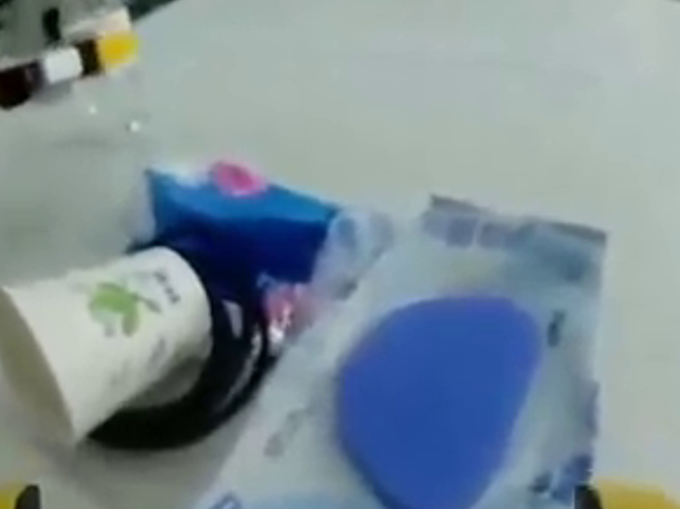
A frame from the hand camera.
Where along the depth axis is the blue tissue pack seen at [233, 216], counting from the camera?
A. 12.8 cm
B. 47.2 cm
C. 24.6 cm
C

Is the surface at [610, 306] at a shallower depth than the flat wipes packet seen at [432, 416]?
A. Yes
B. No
B

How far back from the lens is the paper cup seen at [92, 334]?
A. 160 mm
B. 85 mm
A

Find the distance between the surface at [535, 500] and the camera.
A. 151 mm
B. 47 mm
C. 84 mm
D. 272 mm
A

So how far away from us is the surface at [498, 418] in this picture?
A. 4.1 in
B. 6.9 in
B

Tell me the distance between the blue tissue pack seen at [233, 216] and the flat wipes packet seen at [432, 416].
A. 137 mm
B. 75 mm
A

